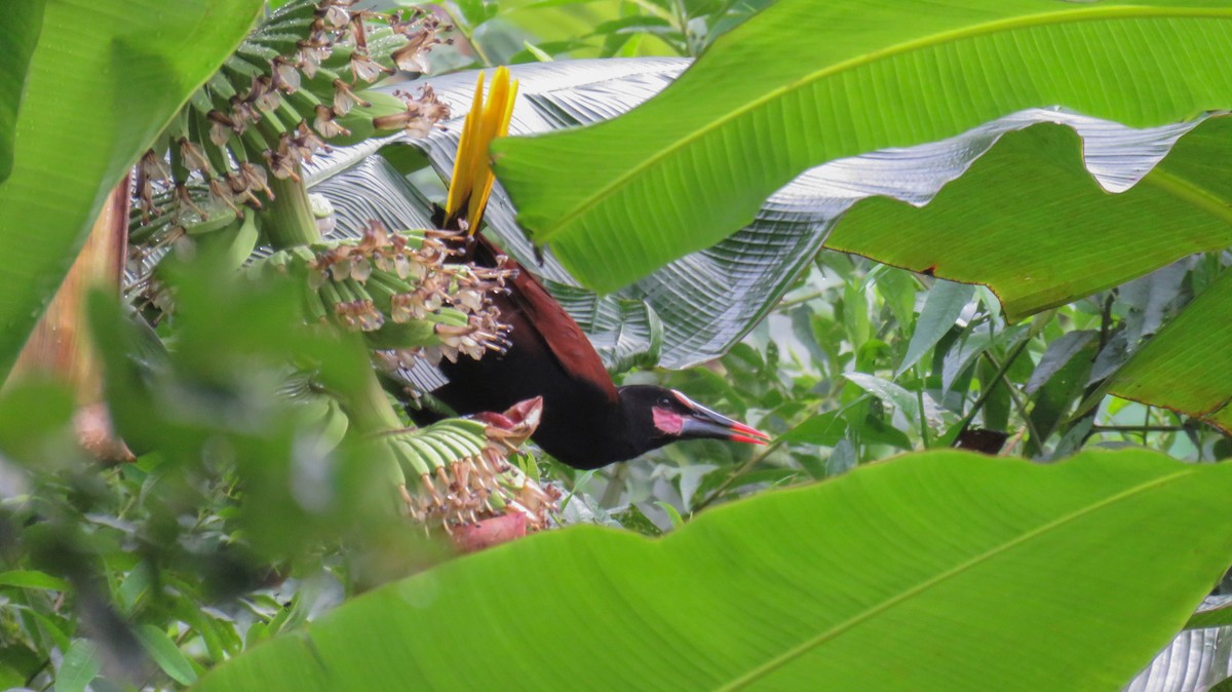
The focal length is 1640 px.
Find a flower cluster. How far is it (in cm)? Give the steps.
Position in the image: (413, 291)
Opposite edges: (312, 261), (506, 328)
Apparent size = sqrt((506 - 312)^2 + (328 - 261)^2) = 205 px
Physical size ≈ 17.0 cm
Depth = focal length * physical size / apparent size = 1640 * 17.0 / 205 = 136.0 cm
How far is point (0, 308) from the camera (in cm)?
112.1
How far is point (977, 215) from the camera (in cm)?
172.5
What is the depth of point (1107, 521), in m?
1.239
